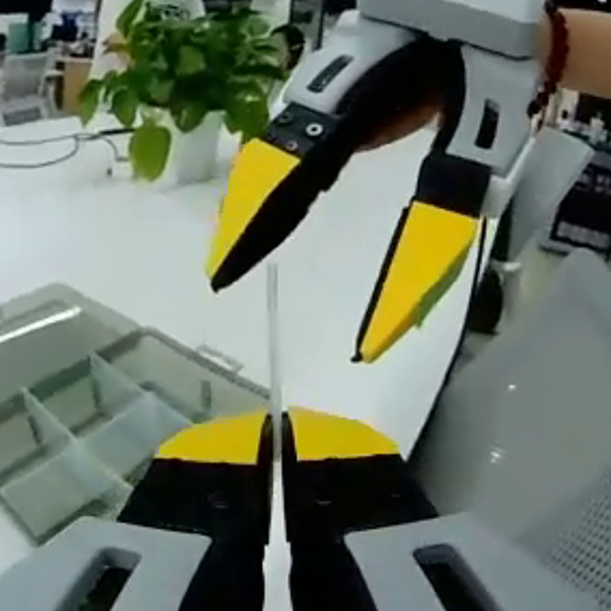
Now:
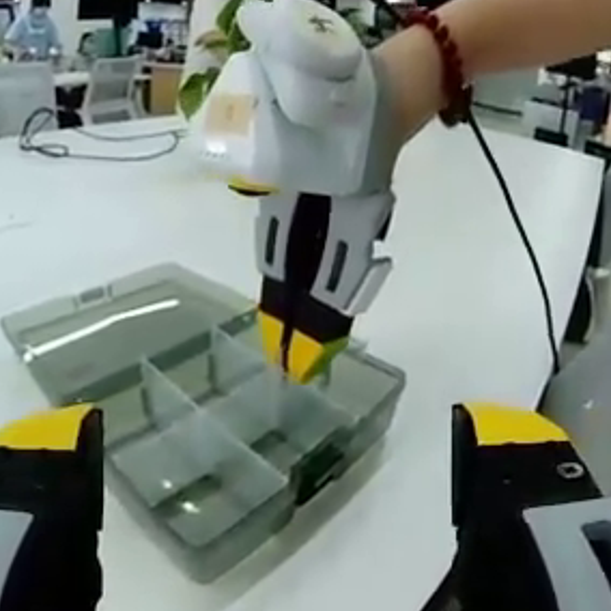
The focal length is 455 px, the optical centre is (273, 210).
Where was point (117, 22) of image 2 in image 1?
[31, 16]
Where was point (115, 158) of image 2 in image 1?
[16, 165]
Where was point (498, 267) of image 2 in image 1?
hidden
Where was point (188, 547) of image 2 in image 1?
hidden
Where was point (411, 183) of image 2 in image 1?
hidden
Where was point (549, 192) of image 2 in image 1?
hidden
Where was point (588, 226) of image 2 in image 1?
[493, 225]
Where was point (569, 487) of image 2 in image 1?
on the gripper
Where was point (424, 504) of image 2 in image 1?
hidden
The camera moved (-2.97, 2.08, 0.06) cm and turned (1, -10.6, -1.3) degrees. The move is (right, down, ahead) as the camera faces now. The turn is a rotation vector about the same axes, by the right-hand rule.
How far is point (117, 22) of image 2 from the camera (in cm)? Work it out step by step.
Match in image 1: (31, 16)
Lens distortion: too large to triangulate
Estimated depth ≈ 375.9 cm
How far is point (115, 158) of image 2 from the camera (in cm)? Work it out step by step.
Match in image 1: (16, 165)
Lens distortion: too large to triangulate
Estimated depth ≈ 85.6 cm
